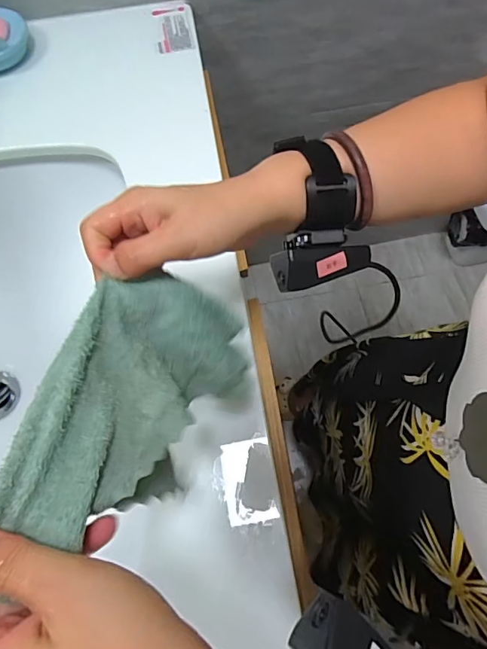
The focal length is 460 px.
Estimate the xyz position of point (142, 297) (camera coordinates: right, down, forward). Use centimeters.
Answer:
(-6.3, -1.8, 28.9)

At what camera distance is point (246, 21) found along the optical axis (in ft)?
2.074

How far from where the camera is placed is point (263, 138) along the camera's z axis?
0.871m

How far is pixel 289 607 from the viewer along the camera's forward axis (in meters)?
0.361

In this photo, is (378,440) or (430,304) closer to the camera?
(378,440)

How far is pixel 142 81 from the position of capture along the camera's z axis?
1.945ft

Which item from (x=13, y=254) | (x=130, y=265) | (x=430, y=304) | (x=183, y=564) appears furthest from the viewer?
(x=430, y=304)

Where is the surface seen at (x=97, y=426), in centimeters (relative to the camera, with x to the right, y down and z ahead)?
(-7.6, 5.2, 25.1)

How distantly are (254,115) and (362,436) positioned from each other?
583 millimetres

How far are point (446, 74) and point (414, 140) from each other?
0.673 metres

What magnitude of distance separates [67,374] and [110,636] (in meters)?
0.115

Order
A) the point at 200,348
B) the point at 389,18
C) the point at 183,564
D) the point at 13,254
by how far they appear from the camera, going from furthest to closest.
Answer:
the point at 389,18 → the point at 13,254 → the point at 183,564 → the point at 200,348

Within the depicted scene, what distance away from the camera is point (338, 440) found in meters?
0.697

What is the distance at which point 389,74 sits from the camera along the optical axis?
0.790m

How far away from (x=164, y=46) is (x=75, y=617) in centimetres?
59.9

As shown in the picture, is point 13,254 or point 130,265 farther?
point 13,254

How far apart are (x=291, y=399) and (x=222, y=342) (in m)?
0.873

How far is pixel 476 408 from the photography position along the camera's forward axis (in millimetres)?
222

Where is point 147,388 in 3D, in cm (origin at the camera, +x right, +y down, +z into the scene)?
(-5.7, 3.7, 28.2)

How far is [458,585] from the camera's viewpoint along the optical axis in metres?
0.379

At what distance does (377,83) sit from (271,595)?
0.806m

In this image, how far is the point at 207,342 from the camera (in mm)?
324
